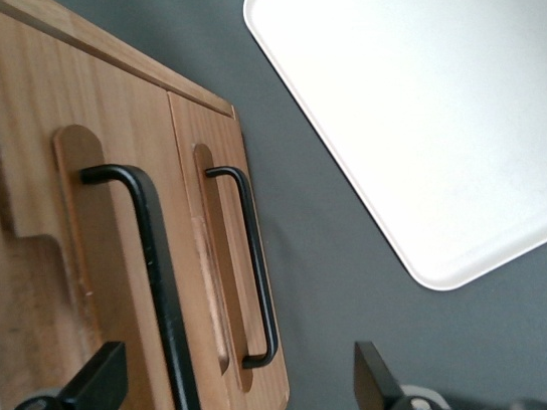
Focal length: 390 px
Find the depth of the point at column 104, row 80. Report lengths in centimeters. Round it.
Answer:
21
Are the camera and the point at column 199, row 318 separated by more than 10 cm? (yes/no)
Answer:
yes
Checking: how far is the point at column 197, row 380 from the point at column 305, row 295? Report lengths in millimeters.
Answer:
213
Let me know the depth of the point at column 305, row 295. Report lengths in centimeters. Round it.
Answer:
44
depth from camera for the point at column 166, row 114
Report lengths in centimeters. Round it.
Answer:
28
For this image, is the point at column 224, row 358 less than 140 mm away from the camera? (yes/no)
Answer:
no
